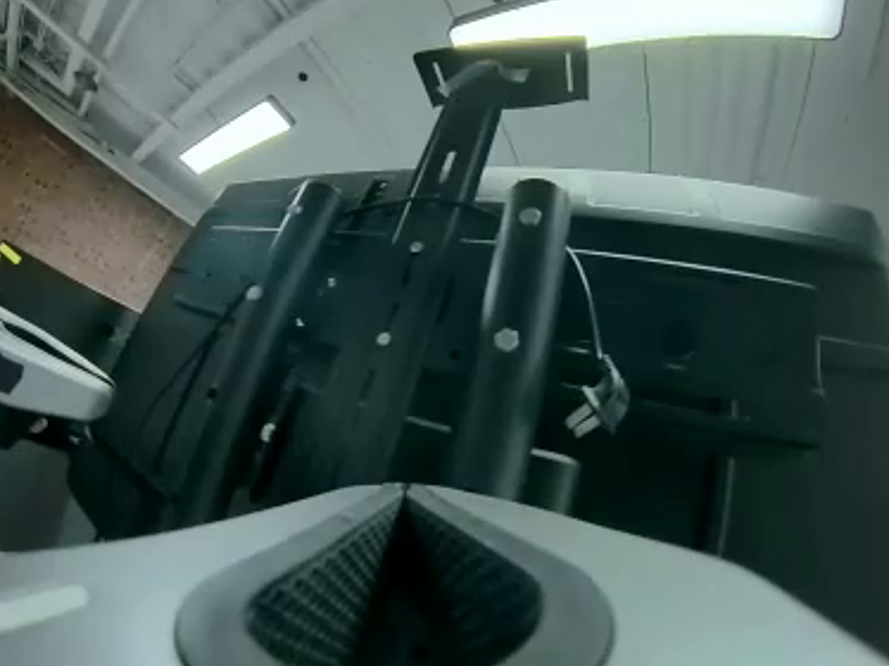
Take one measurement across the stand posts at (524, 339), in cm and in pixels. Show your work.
Real size ~ 4.1 cm
Endpoints: (482, 330), (549, 345)
Size in the image = sqrt((549 - 482)**2 + (345 - 330)**2) = 69 px
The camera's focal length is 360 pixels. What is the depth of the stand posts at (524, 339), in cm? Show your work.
Distance from the camera = focal length * real size / size in the image = 360 * 4.1 / 69 = 21.4 cm
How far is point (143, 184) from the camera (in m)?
2.851
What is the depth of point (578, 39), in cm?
37.3
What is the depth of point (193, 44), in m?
1.632
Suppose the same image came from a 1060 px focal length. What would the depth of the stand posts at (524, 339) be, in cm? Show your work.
Distance from the camera = focal length * real size / size in the image = 1060 * 4.1 / 69 = 63.0 cm
